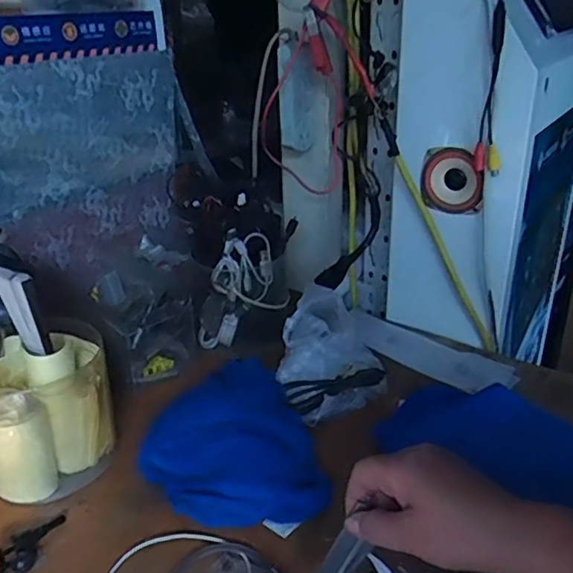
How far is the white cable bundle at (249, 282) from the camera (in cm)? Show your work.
Endpoints: (256, 230), (226, 346)
Physical size ≈ 14.1 cm
Apparent size = √((256 - 226)² + (346 - 230)²) = 120 px
Focal length ≈ 590 px
Distance from the camera = focal length × physical size / apparent size = 590 × 14.1 / 120 = 69.3 cm
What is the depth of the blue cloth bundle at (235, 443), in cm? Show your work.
Endpoints: (212, 373), (305, 521)
Physical size ≈ 16.4 cm
Apparent size = √((305 - 212)² + (521 - 373)²) = 175 px
Distance from the camera = focal length × physical size / apparent size = 590 × 16.4 / 175 = 55.3 cm
